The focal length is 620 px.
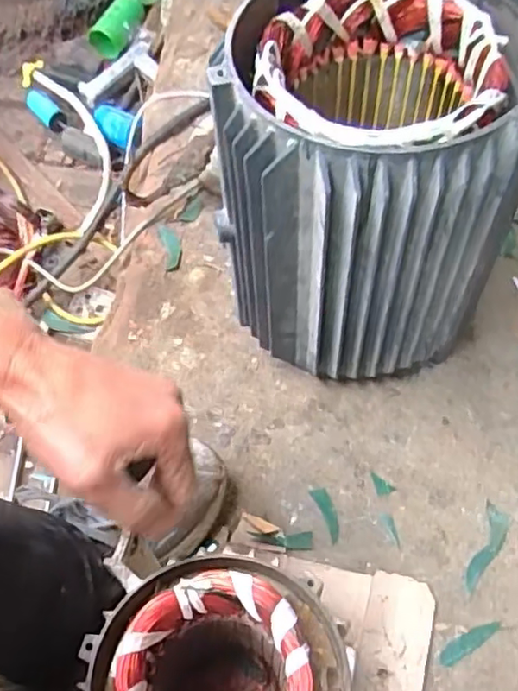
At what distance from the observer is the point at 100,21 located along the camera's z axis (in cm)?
126.6

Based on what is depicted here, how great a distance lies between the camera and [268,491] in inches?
22.44

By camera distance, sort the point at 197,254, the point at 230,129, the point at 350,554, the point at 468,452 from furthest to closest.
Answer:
the point at 197,254, the point at 468,452, the point at 350,554, the point at 230,129

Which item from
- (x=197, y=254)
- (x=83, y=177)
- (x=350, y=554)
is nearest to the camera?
(x=350, y=554)

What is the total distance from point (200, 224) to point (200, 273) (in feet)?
0.266

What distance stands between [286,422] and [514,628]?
280 millimetres

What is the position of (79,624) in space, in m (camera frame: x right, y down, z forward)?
(-0.107, 0.165, 0.343)

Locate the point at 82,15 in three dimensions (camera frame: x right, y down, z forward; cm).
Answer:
(-31.8, -57.6, 125.4)

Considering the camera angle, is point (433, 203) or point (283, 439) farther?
point (283, 439)

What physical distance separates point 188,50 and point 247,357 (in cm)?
53.6

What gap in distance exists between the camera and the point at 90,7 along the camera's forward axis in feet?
4.133

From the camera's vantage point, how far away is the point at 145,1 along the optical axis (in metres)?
1.287

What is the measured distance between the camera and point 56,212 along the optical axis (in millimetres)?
1020

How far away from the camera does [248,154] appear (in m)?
0.459

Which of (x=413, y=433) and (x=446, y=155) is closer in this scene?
(x=446, y=155)

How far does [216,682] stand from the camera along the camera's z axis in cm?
42.7

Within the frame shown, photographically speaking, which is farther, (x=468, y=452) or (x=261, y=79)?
(x=468, y=452)

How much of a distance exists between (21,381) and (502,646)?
435 millimetres

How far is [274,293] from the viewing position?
558 millimetres

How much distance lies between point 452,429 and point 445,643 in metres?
0.209

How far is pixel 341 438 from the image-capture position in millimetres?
597

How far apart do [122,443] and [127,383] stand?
0.038 metres

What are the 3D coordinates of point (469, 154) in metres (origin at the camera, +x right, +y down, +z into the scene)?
(0.135, -0.117, 0.426)
